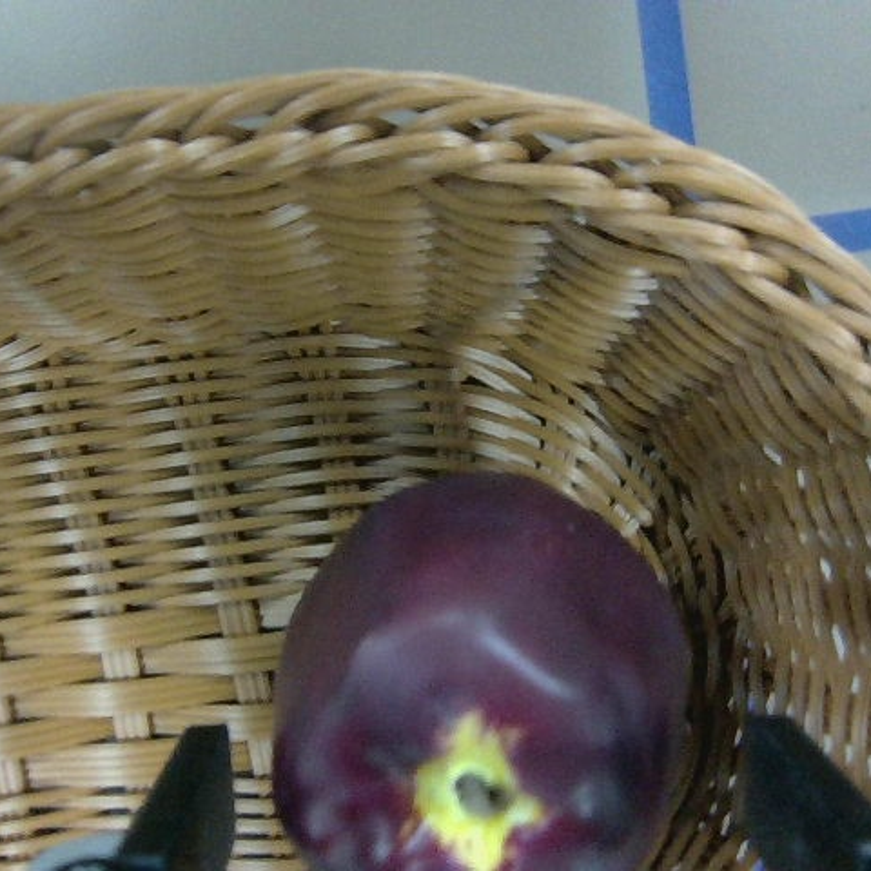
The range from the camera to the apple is 140 mm.
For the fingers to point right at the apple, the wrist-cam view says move up.
